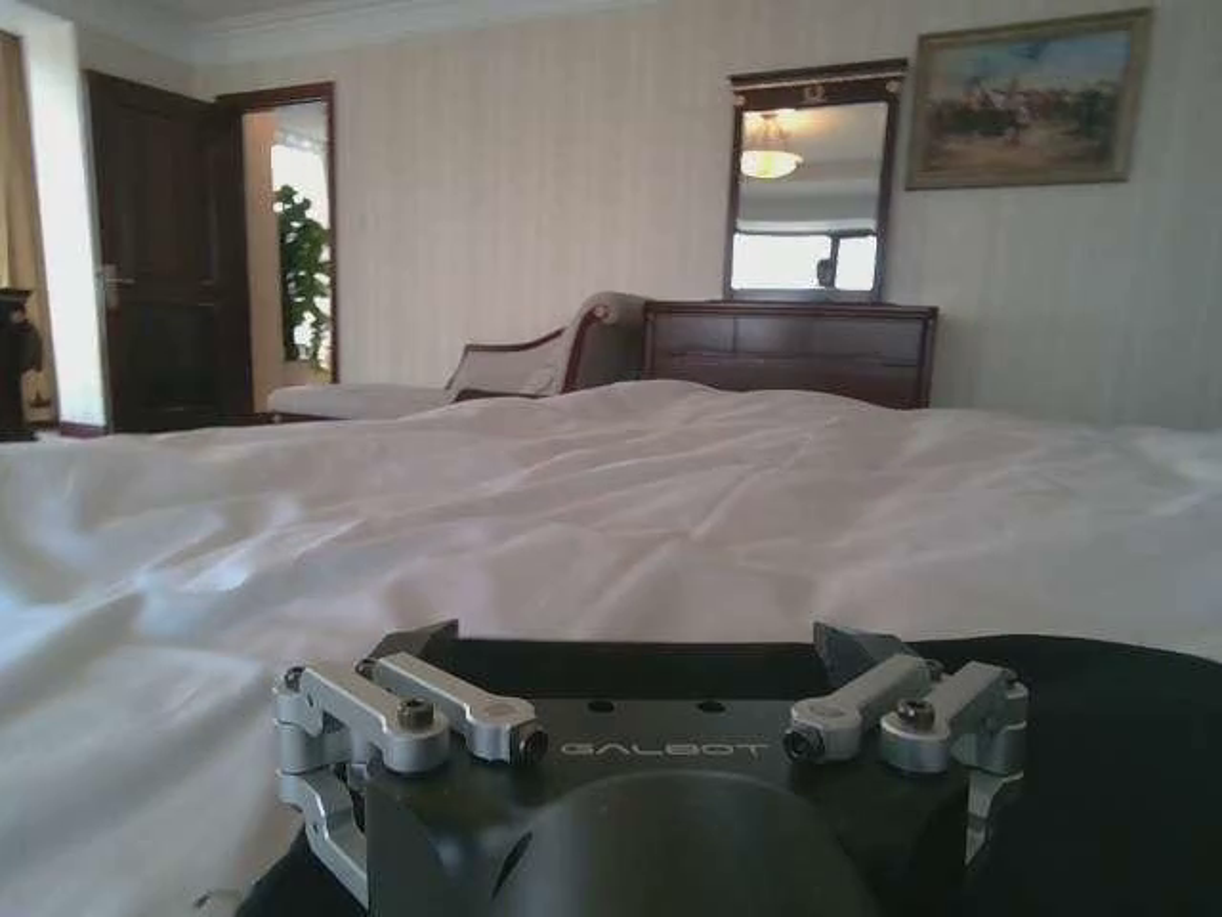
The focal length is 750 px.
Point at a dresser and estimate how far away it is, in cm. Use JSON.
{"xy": [863, 352], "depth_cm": 285.5}
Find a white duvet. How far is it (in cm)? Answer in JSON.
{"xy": [176, 568], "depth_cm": 36.5}
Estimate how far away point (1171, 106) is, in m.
2.773
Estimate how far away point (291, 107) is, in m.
4.366
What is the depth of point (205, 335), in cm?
449.4
